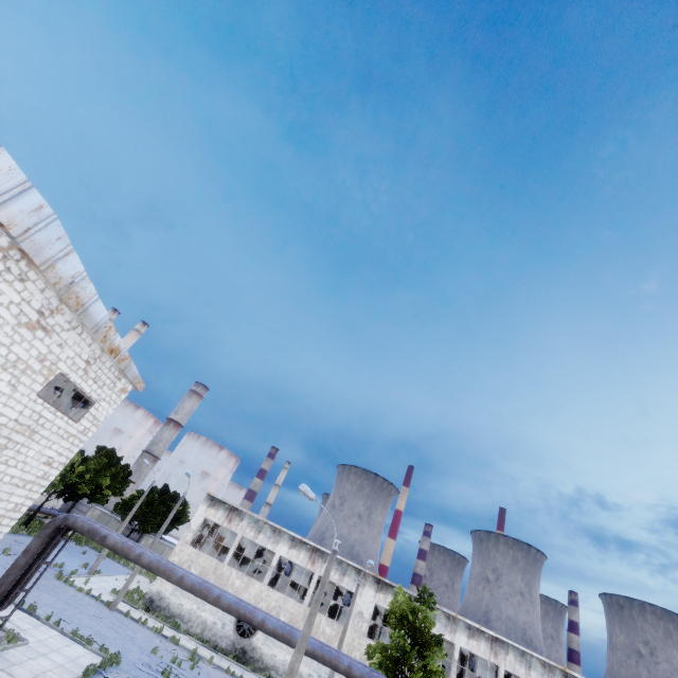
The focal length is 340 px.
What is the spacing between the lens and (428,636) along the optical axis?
16.6 m

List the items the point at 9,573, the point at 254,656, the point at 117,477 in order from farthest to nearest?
the point at 117,477, the point at 254,656, the point at 9,573

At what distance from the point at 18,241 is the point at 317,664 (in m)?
36.3

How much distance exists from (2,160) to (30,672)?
781 inches

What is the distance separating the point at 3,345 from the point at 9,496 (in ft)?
20.8

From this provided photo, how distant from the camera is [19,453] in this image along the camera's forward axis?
39.8 ft

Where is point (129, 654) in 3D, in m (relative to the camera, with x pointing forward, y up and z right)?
(20.12, -18.71, -12.42)

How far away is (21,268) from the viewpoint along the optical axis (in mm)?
9758

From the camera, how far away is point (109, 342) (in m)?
13.7

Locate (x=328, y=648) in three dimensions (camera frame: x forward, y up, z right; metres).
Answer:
(14.67, -13.41, -0.44)

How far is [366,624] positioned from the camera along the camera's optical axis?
30359 millimetres

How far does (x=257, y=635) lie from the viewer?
2900 cm

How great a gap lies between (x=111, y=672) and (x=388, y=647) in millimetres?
14121

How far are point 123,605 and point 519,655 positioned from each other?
34.7m

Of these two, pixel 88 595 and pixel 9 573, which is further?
pixel 88 595

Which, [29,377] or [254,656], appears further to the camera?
[254,656]

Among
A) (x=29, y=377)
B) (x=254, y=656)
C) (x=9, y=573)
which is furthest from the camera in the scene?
(x=254, y=656)

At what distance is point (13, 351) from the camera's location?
1046 centimetres

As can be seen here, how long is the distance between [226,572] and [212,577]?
3.97 ft

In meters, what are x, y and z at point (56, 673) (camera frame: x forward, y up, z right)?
(15.01, -14.80, -12.50)

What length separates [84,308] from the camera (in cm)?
1191

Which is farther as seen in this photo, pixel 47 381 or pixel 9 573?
pixel 9 573

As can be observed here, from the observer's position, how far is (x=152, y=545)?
27.8m
